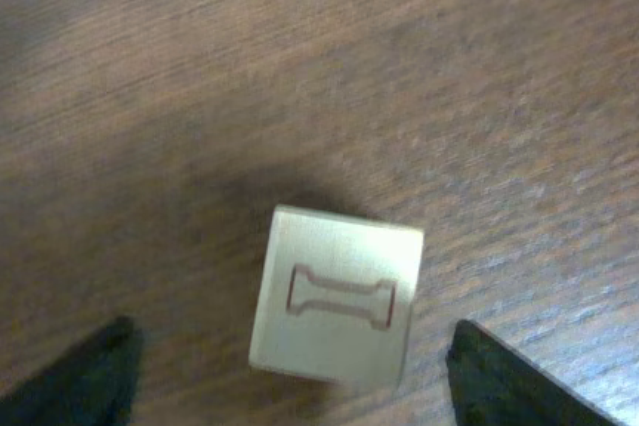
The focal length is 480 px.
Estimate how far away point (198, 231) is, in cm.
12.7
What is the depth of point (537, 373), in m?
0.071
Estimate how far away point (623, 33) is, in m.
0.132
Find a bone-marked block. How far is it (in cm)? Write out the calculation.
Location: (343, 259)
Opposite edges: (322, 379), (351, 217)
Size in the image = sqrt((351 - 322)^2 + (379 - 217)^2) = 165 px
True size ≈ 3.1 cm
Distance from the camera = focal length * true size / size in the image = 480 * 3.1 / 165 = 9.0 cm
